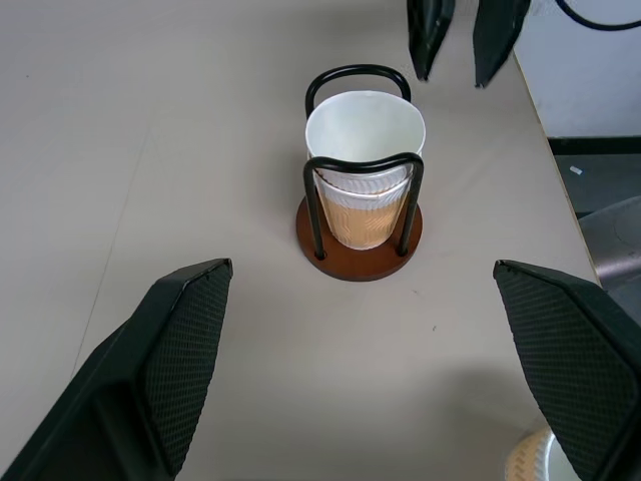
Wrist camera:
> If you stretched a string from pixel column 147, row 208 straight to pixel column 273, row 264, how long would it be? (Unit: centimeters)
Close to 13.1 centimetres.
> If you stretched a string from pixel column 378, row 249 straight to pixel column 403, row 259, how long would it be? (Unit: centimeters)
Close to 2.1 centimetres.
> If you stretched a string from pixel column 522, row 93 straight to pixel column 575, row 358, how long would it be? (Unit: centimeters)
Close to 39.9 centimetres.
> How far from the camera would you say pixel column 403, row 259 is? (Unit: centimeters)
Depth: 30.9 centimetres.
> I need to know which of pixel column 478, row 198 and pixel column 575, row 358 is farther from the camera.
Pixel column 478, row 198 is the farther one.
> Give me the range from the camera to pixel column 522, row 93. (Unit: centimeters)
39.5 centimetres from the camera.
> How far does the camera sit from pixel column 273, row 264? (Unit: centimeters)
Around 32.2 centimetres.
> Say whether pixel column 378, row 249 is located less than 13 centimetres from the camera that shot this. (yes/no)
no
